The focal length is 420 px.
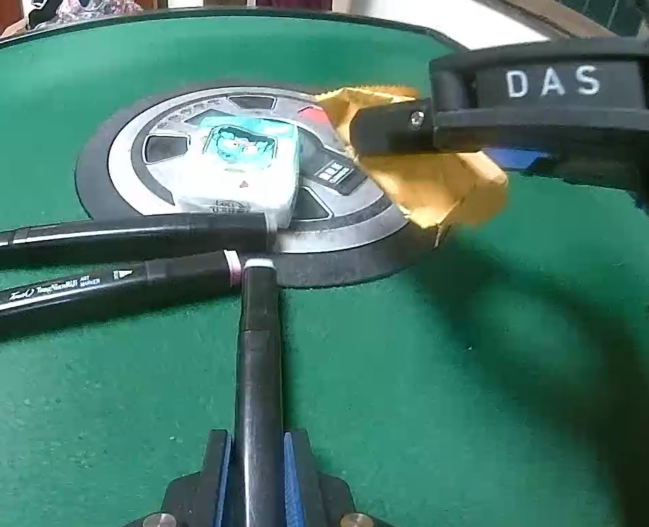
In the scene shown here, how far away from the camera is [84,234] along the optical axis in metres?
0.164

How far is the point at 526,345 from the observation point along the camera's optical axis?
189 mm

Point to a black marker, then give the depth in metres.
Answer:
[260,394], 0.120 metres

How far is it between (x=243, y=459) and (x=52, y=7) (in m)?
1.891

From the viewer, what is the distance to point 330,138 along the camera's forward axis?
0.928ft

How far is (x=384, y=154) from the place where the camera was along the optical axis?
0.155 metres

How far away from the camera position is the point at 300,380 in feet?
0.491

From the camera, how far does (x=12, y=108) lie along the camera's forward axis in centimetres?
26.5

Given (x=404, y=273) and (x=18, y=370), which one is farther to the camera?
(x=404, y=273)

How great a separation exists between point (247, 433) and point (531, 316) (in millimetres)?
164

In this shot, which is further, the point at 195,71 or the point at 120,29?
the point at 120,29

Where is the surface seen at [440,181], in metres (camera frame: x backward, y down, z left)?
(-0.153, -0.031, -0.044)

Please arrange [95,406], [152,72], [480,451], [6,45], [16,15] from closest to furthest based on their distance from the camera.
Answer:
[95,406] < [480,451] < [152,72] < [6,45] < [16,15]

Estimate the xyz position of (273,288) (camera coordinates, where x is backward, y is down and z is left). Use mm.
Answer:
(-162, 10, 20)

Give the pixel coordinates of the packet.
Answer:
[451, 181]

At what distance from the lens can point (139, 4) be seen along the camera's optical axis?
1.577 m

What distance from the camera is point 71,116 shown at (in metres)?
0.259

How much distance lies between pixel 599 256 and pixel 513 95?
0.839ft
